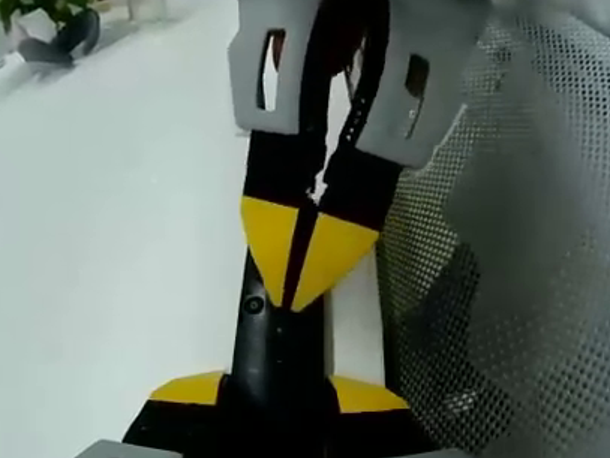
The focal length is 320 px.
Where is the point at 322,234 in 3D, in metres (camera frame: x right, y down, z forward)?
(0.007, 0.002, 0.123)

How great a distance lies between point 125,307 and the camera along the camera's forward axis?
15.9cm

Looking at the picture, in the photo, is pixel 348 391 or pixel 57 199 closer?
pixel 348 391

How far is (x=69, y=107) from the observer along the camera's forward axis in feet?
0.974

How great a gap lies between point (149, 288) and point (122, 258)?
3.2 centimetres

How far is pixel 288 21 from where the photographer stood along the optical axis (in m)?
0.088

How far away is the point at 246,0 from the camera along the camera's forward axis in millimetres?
86

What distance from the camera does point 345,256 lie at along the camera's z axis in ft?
0.416

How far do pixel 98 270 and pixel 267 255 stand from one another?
124 mm

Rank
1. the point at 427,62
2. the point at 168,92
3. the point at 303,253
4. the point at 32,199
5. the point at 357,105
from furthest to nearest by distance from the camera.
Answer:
the point at 168,92 > the point at 32,199 > the point at 303,253 > the point at 357,105 > the point at 427,62

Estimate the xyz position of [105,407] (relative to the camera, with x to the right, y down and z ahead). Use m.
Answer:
(-0.102, 0.096, 0.122)

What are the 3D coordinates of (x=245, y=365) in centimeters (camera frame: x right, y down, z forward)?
(-2.4, 5.7, 12.0)

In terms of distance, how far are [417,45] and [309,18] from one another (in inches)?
1.41

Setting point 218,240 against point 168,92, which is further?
point 168,92

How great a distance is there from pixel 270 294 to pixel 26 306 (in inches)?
6.69

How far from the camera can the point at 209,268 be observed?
181 mm

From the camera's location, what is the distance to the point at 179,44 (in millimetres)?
417

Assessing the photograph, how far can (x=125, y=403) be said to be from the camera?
0.414 ft

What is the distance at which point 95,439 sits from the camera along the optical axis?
110 mm

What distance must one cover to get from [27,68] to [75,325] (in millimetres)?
670

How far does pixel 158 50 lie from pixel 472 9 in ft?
1.589

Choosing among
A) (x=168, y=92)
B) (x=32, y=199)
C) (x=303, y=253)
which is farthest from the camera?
(x=168, y=92)

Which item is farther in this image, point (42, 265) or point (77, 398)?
point (42, 265)
